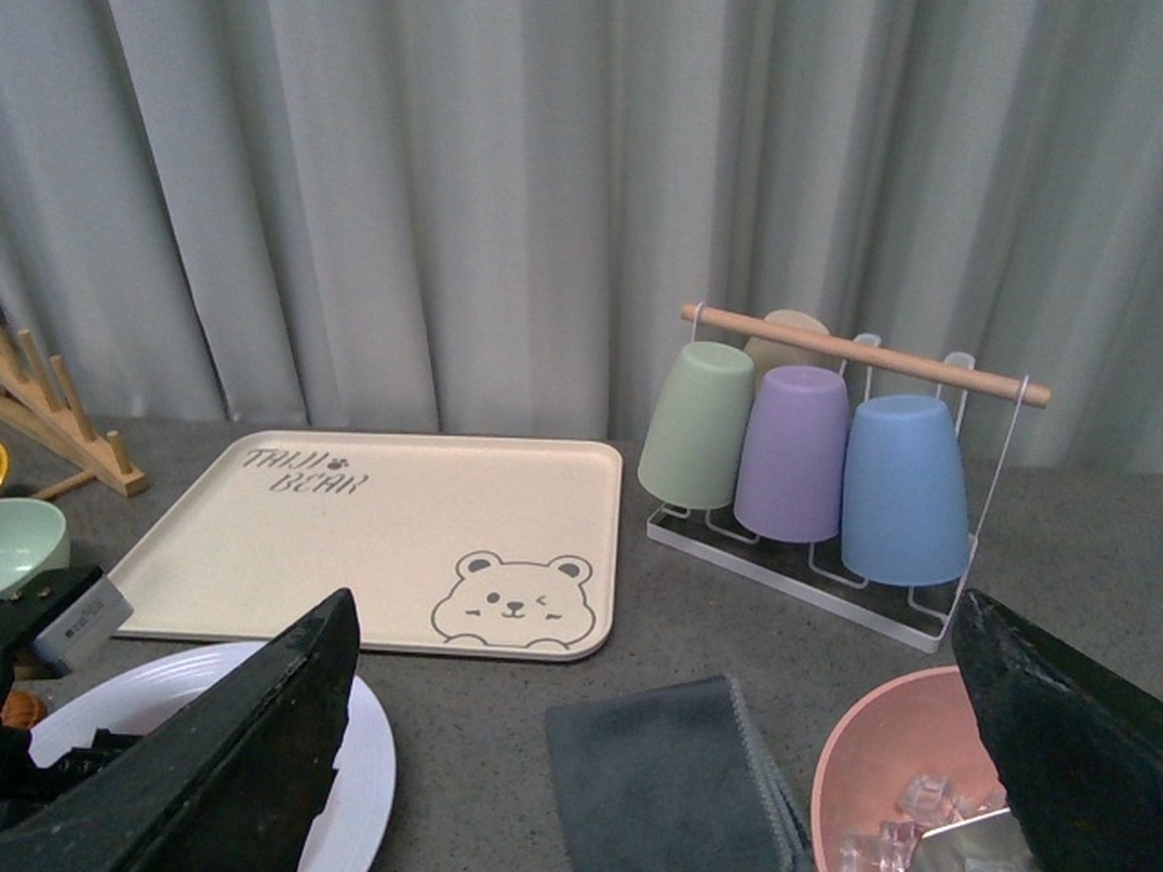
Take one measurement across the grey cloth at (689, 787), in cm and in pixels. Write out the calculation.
Real span ≈ 12.3 cm
Opposite edges: (557, 814), (778, 770)
Apparent span = sqrt((778 - 557)^2 + (814 - 770)^2) = 225 px
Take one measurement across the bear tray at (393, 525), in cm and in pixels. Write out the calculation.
Real span ≈ 38.5 cm
Opposite edges: (148, 530), (616, 554)
Apparent span = sqrt((616 - 148)^2 + (554 - 530)^2) = 469 px
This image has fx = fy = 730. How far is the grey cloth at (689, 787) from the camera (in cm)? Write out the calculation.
Distance from the camera = focal length * real span / apparent span = 730 * 12.3 / 225 = 39.9 cm
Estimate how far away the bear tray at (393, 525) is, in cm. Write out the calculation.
Distance from the camera = focal length * real span / apparent span = 730 * 38.5 / 469 = 59.9 cm
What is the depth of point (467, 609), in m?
0.53
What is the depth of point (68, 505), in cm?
64.1
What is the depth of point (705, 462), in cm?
52.2
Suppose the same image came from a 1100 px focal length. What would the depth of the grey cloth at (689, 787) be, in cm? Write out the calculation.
Distance from the camera = focal length * real span / apparent span = 1100 * 12.3 / 225 = 60.1 cm
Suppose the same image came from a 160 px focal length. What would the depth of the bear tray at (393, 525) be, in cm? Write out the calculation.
Distance from the camera = focal length * real span / apparent span = 160 * 38.5 / 469 = 13.1 cm
